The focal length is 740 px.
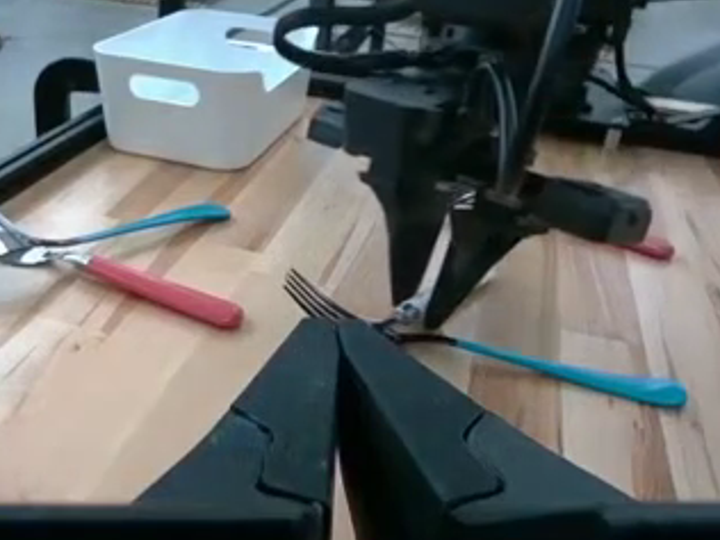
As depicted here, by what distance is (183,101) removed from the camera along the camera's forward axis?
54.5 cm

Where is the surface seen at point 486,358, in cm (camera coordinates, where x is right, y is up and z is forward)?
(6.2, -4.4, 38.7)

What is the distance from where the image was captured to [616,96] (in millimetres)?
729

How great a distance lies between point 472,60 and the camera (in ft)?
1.041

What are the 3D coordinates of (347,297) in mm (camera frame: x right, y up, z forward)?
(-8, -15, 423)

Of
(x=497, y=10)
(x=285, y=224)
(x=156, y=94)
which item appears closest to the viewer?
(x=497, y=10)

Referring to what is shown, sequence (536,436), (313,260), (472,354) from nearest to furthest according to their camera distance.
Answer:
(536,436)
(472,354)
(313,260)

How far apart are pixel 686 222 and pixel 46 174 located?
46.9 centimetres

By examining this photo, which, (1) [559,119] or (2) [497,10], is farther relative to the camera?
(1) [559,119]

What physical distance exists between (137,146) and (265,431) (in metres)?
0.532

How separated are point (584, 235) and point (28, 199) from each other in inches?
14.15

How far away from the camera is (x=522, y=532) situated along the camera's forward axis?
0.050 metres

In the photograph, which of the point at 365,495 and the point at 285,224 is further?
the point at 285,224

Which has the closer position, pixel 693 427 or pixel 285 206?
pixel 693 427

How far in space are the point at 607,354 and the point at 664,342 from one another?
3.8 centimetres

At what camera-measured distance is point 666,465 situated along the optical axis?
336 mm

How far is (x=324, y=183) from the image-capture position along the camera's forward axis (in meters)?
0.560

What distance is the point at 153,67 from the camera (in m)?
0.519

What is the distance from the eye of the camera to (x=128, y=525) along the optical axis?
3.4 centimetres

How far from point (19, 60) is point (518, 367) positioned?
3.928 meters

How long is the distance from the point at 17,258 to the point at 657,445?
0.345 meters

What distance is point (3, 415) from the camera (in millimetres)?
304

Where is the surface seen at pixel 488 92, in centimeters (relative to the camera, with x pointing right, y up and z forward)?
(5.2, 7.3, 30.8)
